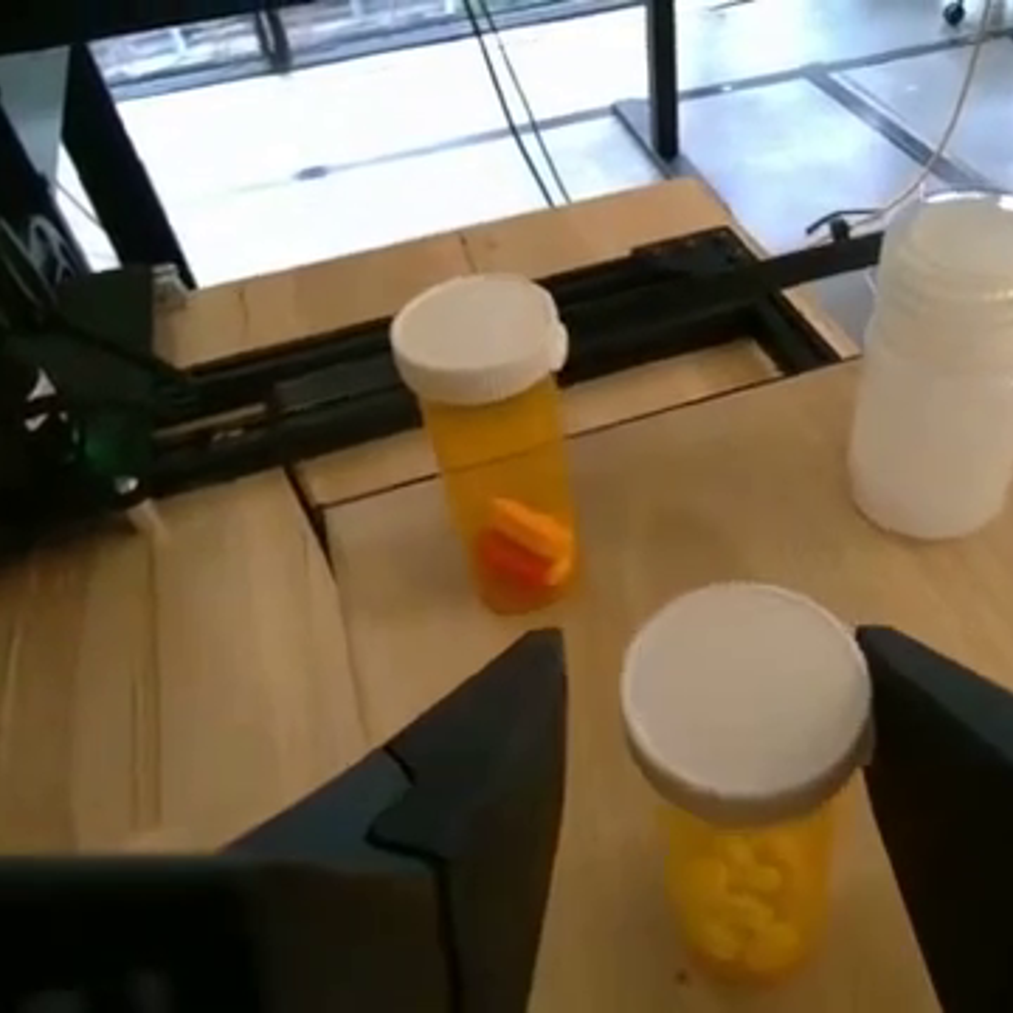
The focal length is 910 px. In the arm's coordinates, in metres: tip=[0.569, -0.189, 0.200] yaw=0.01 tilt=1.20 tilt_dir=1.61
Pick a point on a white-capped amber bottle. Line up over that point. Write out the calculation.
White-capped amber bottle: pixel (747, 775)
Going straight down, the gripper lands at: (725, 661)
Gap right in the picture ~ 0.001 m
Gap up in the picture ~ -0.020 m
Picture right, in the arm's axes = (cos(yaw), sin(yaw)) = (cos(0.01), sin(0.01)) = (1.000, 0.010)
Picture up, in the arm's axes = (-sin(yaw), cos(yaw)) = (-0.010, 1.000)
Move = gap right * picture right + gap up * picture up = 0.001 * (1.000, 0.010) + (-0.020) * (-0.010, 1.000) = (0.001, -0.020) m
New position = tip + move = (0.569, -0.189) + (0.001, -0.020) = (0.570, -0.209) m
Distance to move = sqrt(0.001**2 + (-0.020)**2) = 0.02002 m
Lined up to begin with (within 0.02 m)? 0.02002 >= 0.02, so no
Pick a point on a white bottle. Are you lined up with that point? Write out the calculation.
White bottle: pixel (952, 358)
Going straight down, the gripper lands at: (725, 661)
Gap right in the picture ~ 0.044 m
Gap up in the picture ~ 0.068 m
Picture right, in the arm's axes = (cos(yaw), sin(yaw)) = (cos(0.01), sin(0.01)) = (1.000, 0.010)
Picture up, in the arm's axes = (-sin(yaw), cos(yaw)) = (-0.010, 1.000)
Move = gap right * picture right + gap up * picture up = 0.044 * (1.000, 0.010) + 0.068 * (-0.010, 1.000) = (0.043, 0.068) m
New position = tip + move = (0.569, -0.189) + (0.043, 0.068) = (0.612, -0.121) m
Distance to move = sqrt(0.043**2 + 0.068**2) = 0.080 m
Lined up (within 0.02 m)? 0.080 >= 0.02, so no
